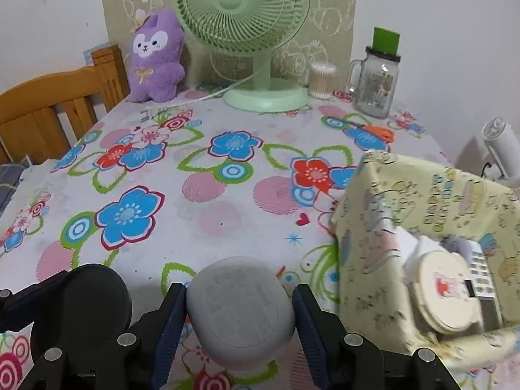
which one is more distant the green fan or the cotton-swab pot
The cotton-swab pot
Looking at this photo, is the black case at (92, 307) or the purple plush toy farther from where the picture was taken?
The purple plush toy
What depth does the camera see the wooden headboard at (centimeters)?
59.4cm
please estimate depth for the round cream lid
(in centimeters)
14.5cm
